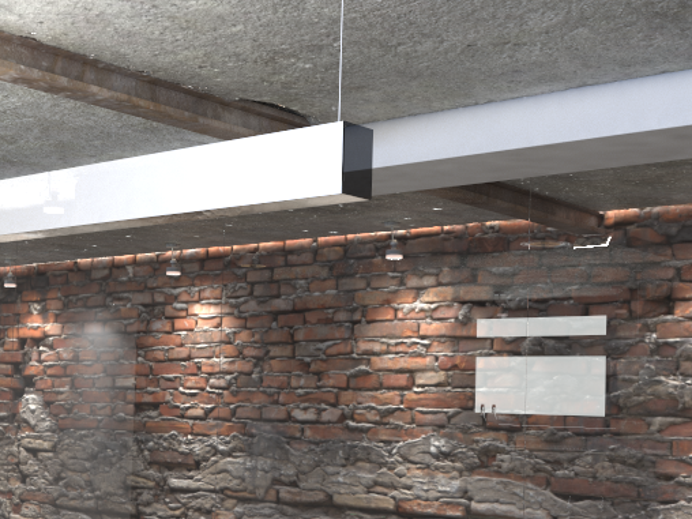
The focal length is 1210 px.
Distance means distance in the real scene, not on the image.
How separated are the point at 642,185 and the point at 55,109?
1.90 m

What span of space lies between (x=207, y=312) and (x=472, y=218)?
136 cm

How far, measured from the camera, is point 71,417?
18.7 ft

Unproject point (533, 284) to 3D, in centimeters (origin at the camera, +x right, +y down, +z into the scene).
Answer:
(65, 9, 425)

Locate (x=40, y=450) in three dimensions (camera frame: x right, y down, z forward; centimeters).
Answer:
(-151, 94, 584)

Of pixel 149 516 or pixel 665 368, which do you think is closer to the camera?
pixel 665 368

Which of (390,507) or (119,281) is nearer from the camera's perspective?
(390,507)

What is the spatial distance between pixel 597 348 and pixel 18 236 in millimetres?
2266

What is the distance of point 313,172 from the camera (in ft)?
6.21

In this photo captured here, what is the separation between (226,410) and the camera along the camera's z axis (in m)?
5.08

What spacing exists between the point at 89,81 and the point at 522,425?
2.01 metres

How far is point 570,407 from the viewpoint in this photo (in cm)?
411

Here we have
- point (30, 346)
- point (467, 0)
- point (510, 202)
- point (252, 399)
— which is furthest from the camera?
point (30, 346)

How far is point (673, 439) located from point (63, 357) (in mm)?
3087

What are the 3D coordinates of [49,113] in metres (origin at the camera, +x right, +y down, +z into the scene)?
(-0.88, -0.43, 3.57)

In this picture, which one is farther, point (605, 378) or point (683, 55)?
point (605, 378)

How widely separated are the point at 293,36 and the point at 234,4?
0.79 feet

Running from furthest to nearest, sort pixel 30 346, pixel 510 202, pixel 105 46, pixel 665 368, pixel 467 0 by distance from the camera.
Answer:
pixel 30 346 > pixel 510 202 > pixel 665 368 > pixel 105 46 > pixel 467 0

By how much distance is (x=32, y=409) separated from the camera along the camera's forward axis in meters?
5.91

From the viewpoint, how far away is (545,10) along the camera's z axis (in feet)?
8.57

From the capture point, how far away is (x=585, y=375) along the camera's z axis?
4089 millimetres

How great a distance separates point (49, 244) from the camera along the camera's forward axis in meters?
5.96

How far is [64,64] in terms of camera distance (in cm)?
296
